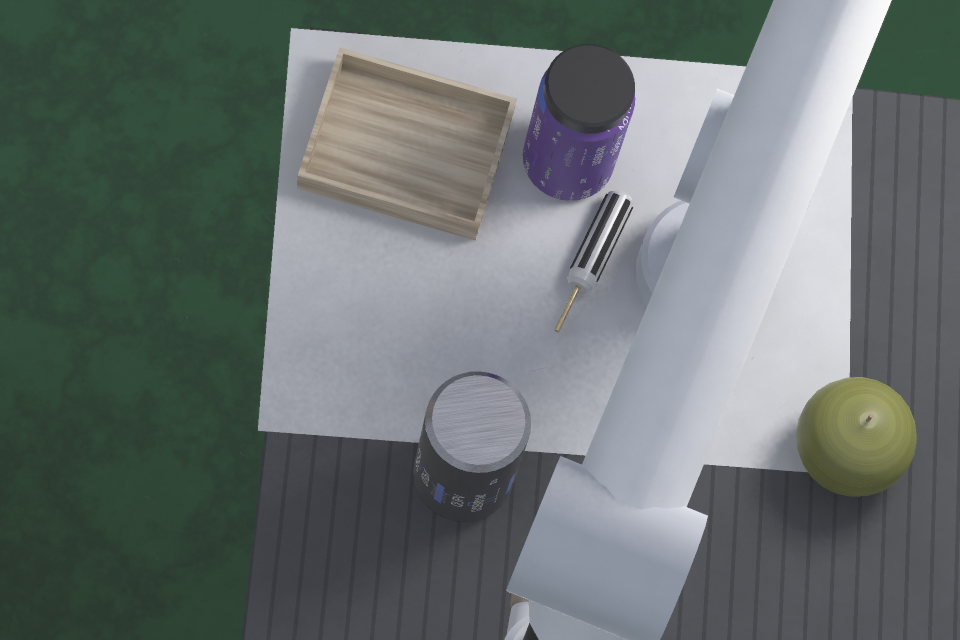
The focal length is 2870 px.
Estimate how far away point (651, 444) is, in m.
1.387
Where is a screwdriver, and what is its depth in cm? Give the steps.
Location: (597, 246)
Edge pixels: (556, 331), (623, 192)
Size in the image = sqrt((623 - 556)**2 + (331 - 192)**2) = 154 px
True size ~ 10.9 cm
Depth = focal length * true size / size in the image = 2870 * 10.9 / 154 = 203.1 cm
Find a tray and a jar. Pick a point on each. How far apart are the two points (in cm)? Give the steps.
Tray: at (406, 143), depth ~ 196.3 cm
Jar: at (579, 122), depth ~ 184.2 cm
Gap across the image ~ 11.4 cm
Depth gap = 196.3 - 184.2 = 12.1 cm
Total distance = sqrt(gap across the image**2 + depth gap**2) = sqrt(11.4**2 + 12.1**2) = 16.6 cm
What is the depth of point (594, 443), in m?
1.406
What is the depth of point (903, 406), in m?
1.868
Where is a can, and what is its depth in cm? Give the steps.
Location: (471, 446)
Edge pixels: (421, 432), (520, 460)
Size in the image = sqrt((520 - 421)**2 + (460 - 432)**2) = 103 px
True size ~ 6.4 cm
Depth = focal length * true size / size in the image = 2870 * 6.4 / 103 = 178.3 cm
